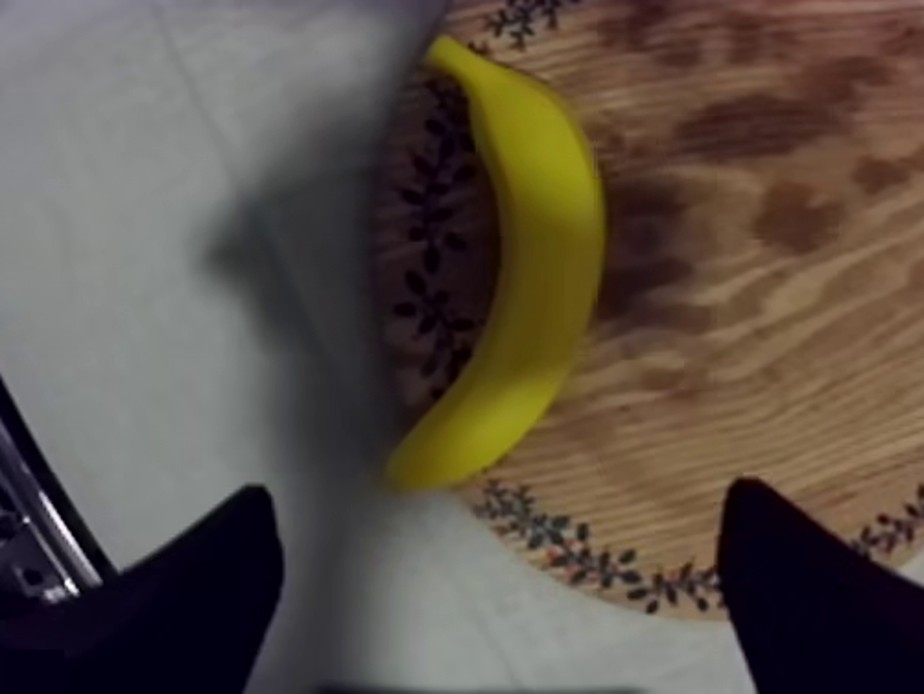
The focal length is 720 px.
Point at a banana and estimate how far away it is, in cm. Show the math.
Position in the image: (537, 240)
Endpoints: (485, 468), (522, 75)
Span in pixels = sqrt((522 - 485)**2 + (468 - 75)**2) = 395 px
Real span ~ 12.4 cm
Distance from the camera = focal length * real span / span in pixels = 720 * 12.4 / 395 = 22.6 cm
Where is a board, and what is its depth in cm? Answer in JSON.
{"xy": [808, 351], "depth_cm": 26.5}
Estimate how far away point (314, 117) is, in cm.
22.8
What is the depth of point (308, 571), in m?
0.275
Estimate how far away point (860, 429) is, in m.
0.277
